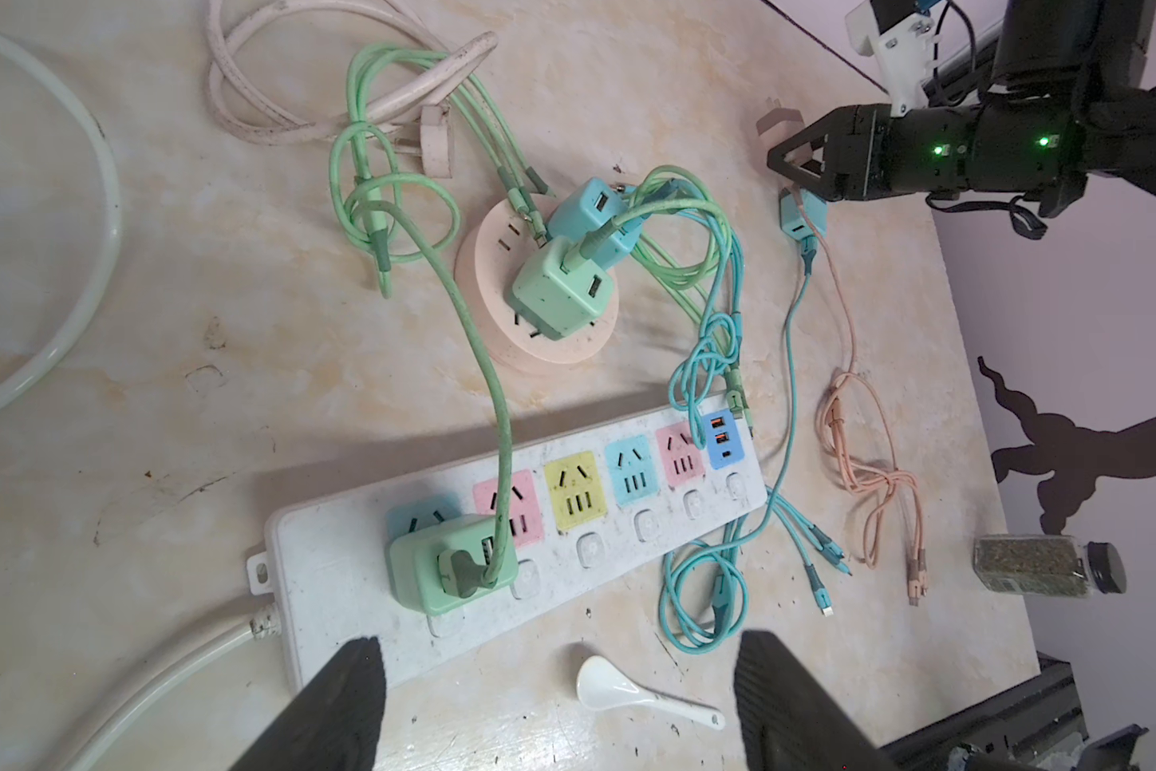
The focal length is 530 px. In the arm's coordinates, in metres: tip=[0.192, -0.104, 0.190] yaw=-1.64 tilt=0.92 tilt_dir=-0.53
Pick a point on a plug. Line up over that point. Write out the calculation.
Plug: pixel (561, 290)
Where the gripper would land: (360, 607)
Offset right in the image ≈ 0.073 m
Offset up in the image ≈ 0.134 m
Image right, in the arm's axes = (cos(yaw), sin(yaw)) = (cos(-1.64), sin(-1.64)) = (-0.069, -0.998)
Image up, in the arm's axes = (-sin(yaw), cos(yaw)) = (0.998, -0.069)
Move = offset right × image right + offset up × image up = 0.073 × (-0.069, -0.998) + 0.134 × (0.998, -0.069) = (0.129, -0.082) m
Target = tip + move = (0.192, -0.104) + (0.129, -0.082) = (0.321, -0.186) m
Length of the move = √(0.129² + (-0.082)²) = 0.153 m
Lined up already (within 0.02 m)? 0.153 ≥ 0.02, so no
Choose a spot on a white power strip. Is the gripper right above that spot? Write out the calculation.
White power strip: pixel (668, 500)
Where the gripper would land: (360, 607)
Offset right in the image ≈ 0.176 m
Offset up in the image ≈ 0.048 m
Image right, in the arm's axes = (cos(yaw), sin(yaw)) = (cos(-1.64), sin(-1.64)) = (-0.069, -0.998)
Image up, in the arm's axes = (-sin(yaw), cos(yaw)) = (0.998, -0.069)
Move = offset right × image right + offset up × image up = 0.176 × (-0.069, -0.998) + 0.048 × (0.998, -0.069) = (0.036, -0.179) m
Target = tip + move = (0.192, -0.104) + (0.036, -0.179) = (0.228, -0.283) m
Length of the move = √(0.036² + (-0.179)²) = 0.183 m
Lined up (within 0.02 m)? 0.183 ≥ 0.02, so no
